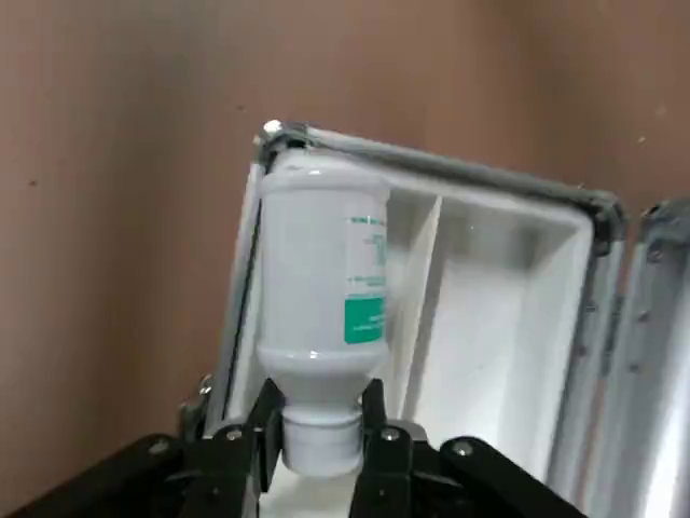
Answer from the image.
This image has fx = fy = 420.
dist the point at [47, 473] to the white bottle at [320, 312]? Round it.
Approximately 27 cm.
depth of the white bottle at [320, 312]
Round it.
Approximately 13 cm.
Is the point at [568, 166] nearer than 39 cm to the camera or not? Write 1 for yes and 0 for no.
1
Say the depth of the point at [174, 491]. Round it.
Approximately 8 cm.
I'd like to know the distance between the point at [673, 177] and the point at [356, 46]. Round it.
Approximately 25 cm.
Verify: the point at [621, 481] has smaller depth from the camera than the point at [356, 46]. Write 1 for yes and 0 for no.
1
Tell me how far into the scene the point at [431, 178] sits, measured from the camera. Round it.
Approximately 17 cm.
